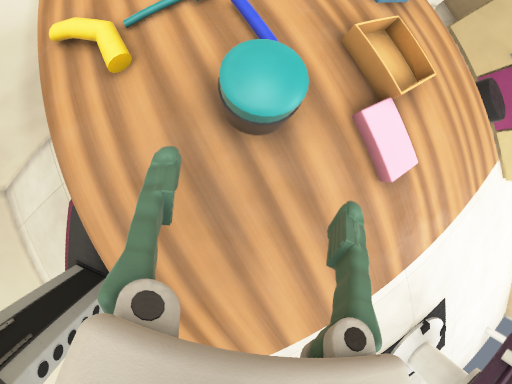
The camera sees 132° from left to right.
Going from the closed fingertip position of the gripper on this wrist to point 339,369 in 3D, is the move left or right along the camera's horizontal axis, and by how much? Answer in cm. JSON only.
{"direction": "right", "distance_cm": 1.6}

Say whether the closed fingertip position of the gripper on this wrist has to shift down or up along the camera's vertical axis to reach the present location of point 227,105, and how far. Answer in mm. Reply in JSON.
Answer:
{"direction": "up", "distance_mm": 67}

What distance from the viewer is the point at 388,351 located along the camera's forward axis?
1.15 m

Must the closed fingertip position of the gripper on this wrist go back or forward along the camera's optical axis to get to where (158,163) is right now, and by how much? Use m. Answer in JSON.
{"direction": "back", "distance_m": 0.027}

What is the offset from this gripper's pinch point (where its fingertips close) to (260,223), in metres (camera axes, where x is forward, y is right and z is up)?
(0.073, 0.001, -0.029)

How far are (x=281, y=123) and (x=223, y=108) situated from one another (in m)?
0.05

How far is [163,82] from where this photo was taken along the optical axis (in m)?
0.19

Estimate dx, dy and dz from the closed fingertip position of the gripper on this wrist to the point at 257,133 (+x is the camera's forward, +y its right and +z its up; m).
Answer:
(0.059, -0.002, 0.053)

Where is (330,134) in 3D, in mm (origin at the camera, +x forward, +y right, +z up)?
(211, 75, 58)

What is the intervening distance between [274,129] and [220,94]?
0.06m

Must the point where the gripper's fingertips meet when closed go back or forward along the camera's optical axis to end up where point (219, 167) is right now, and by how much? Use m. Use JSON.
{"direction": "forward", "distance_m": 0.066}

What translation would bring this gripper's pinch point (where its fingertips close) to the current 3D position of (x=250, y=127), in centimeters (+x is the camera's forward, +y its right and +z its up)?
(3.9, -0.7, 5.3)

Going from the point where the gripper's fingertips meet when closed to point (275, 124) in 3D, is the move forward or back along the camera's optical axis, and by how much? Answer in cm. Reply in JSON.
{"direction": "forward", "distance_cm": 3.2}

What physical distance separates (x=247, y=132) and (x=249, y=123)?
32 mm

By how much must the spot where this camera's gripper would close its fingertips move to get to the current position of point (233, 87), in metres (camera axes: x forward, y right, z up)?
(0.003, -0.018, 0.071)

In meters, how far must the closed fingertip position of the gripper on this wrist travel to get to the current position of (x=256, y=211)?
0.07

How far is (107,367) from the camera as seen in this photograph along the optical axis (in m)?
0.02

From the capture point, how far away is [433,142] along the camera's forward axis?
8.96 inches

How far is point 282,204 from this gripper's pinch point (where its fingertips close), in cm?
7.8

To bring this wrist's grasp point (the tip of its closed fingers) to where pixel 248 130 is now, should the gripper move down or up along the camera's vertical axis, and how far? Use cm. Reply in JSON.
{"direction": "up", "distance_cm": 5.4}
